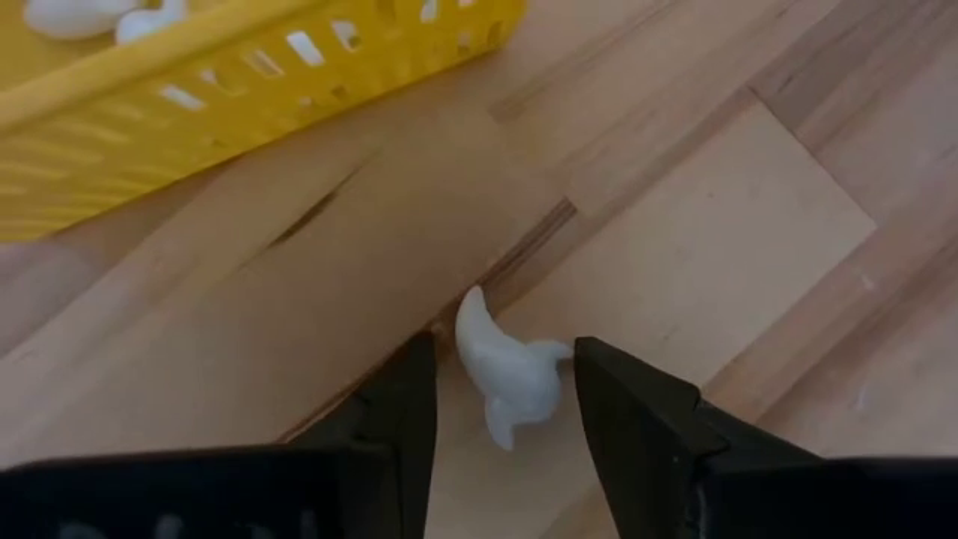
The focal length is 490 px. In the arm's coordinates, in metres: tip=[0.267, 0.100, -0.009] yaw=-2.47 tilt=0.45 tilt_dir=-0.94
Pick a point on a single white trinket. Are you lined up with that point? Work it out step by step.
Single white trinket: pixel (503, 373)
Going straight down, the gripper lands at: (526, 358)
Offset right in the picture ≈ -0.005 m
Offset up in the picture ≈ -0.003 m
Picture right, in the arm's axes = (cos(yaw), sin(yaw)) = (cos(-2.47), sin(-2.47)) = (-0.783, -0.622)
Picture up, in the arm's axes = (-sin(yaw), cos(yaw)) = (0.622, -0.783)
Move = offset right · picture right + offset up · picture up = -0.005 · (-0.783, -0.622) + (-0.003) · (0.622, -0.783) = (0.002, 0.005) m
Goal = tip + move = (0.267, 0.100) + (0.002, 0.005) = (0.269, 0.105) m
Distance to move = √(0.002² + 0.005²) = 0.005 m
Lined up (within 0.02 m)? 0.005 < 0.02, so yes
